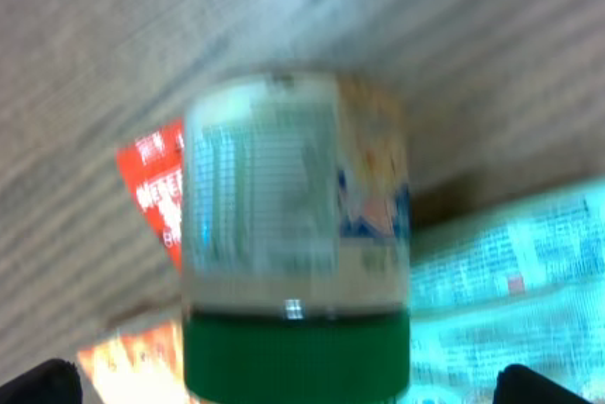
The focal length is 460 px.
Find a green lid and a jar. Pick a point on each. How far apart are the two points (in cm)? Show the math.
Green lid: pixel (308, 366), depth: about 10.8 cm
Jar: pixel (296, 213), depth: about 10.8 cm
Difference in the image plane: about 3.6 cm
Depth difference = 10.8 - 10.8 = 0.0 cm
Distance = sqrt(difference in the image plane^2 + depth difference^2) = sqrt(3.6^2 + 0.0^2) = 3.6 cm
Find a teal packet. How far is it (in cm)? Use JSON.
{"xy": [533, 270], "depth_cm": 15.4}
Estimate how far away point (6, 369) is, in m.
0.227
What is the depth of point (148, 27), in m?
0.168
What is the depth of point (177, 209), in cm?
18.3
